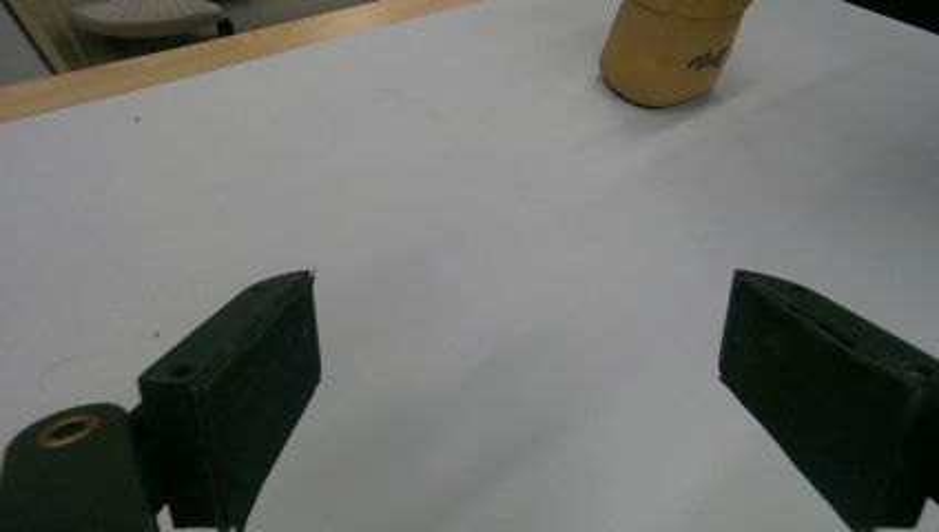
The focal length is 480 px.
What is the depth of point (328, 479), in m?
0.170
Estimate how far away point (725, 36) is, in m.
0.298
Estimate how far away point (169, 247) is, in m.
0.238
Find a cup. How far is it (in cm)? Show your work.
Location: (667, 52)
Opposite edges: (601, 54), (729, 54)
Size in pixels = 729 - 601 = 128 px
Actual size ~ 8.1 cm
Distance from the camera = focal length * actual size / size in pixels = 480 * 8.1 / 128 = 30.4 cm
